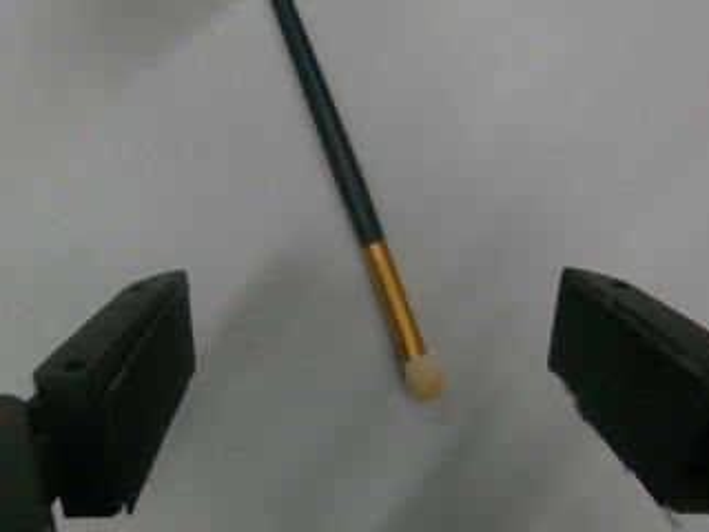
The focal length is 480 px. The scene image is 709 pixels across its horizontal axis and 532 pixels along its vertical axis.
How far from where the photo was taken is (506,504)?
0.501ft

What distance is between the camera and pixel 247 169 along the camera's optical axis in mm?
141

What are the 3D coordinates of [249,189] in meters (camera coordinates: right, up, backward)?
(-0.031, 0.023, -0.141)

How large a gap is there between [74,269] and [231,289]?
0.147 feet

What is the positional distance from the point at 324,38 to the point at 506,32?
0.059 meters

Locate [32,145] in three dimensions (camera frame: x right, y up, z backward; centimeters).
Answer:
(-9.2, 3.4, -13.1)

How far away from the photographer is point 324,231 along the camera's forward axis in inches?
5.70

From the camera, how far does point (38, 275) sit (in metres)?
0.130

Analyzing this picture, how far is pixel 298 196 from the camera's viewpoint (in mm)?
144

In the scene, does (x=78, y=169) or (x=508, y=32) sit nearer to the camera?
(x=78, y=169)

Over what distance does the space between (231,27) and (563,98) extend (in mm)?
108

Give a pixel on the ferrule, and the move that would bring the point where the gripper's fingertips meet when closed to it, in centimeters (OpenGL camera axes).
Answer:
[395,304], offset (0.9, -0.4, -2.8)

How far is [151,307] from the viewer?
78mm

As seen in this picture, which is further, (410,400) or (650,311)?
(410,400)

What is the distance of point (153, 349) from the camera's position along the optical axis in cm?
7.6

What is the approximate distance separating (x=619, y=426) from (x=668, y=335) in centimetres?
1.8

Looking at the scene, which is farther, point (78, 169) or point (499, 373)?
point (499, 373)

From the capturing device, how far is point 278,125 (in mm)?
143
